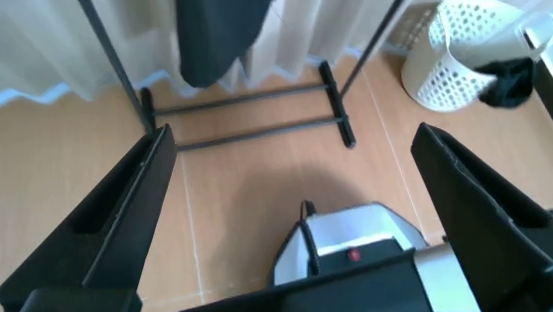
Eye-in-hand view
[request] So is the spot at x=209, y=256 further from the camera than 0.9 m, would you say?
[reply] yes
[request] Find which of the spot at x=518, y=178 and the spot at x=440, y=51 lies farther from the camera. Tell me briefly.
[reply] The spot at x=518, y=178.
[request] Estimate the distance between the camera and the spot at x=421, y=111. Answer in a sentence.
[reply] It's about 1.44 m away.
